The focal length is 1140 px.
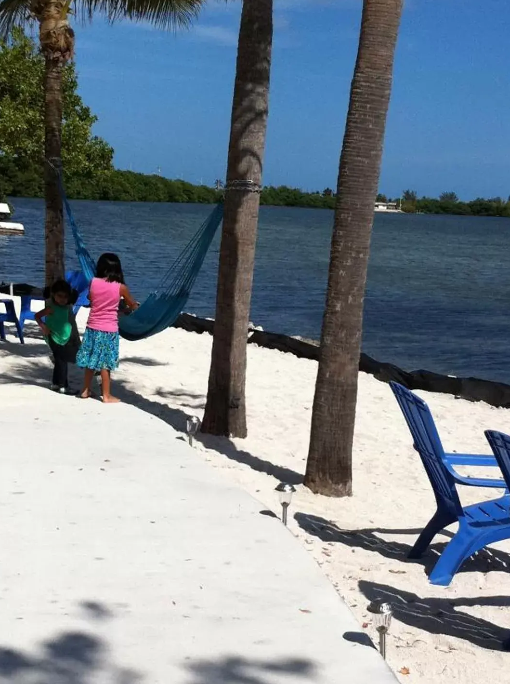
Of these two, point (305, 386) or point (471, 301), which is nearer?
point (305, 386)

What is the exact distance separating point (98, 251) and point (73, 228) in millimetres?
36287

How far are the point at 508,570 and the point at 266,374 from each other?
23.9ft

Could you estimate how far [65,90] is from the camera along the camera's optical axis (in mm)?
24801

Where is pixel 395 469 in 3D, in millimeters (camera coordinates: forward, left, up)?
(8034, -993, -901)

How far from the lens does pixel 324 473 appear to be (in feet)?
23.0

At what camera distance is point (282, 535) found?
5280mm

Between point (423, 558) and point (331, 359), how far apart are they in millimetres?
1651

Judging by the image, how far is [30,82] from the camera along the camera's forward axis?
24.6 m

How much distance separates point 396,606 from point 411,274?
128ft

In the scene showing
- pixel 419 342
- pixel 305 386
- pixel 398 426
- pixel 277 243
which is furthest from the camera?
pixel 277 243

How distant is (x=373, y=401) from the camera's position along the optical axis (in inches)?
446

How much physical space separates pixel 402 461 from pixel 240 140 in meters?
2.61

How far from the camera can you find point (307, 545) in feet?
18.7

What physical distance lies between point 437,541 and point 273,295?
2600 centimetres

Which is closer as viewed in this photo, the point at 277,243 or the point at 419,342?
the point at 419,342

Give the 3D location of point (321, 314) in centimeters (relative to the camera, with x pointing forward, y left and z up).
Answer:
(2802, -163, 68)

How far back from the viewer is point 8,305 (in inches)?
521

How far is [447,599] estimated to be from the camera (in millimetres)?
5040

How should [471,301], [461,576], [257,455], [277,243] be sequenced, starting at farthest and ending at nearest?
[277,243]
[471,301]
[257,455]
[461,576]

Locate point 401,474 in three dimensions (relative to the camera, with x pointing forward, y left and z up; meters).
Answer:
(7.87, -1.02, -0.92)

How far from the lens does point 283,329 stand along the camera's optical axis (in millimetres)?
23356

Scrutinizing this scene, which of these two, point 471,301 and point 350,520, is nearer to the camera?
point 350,520
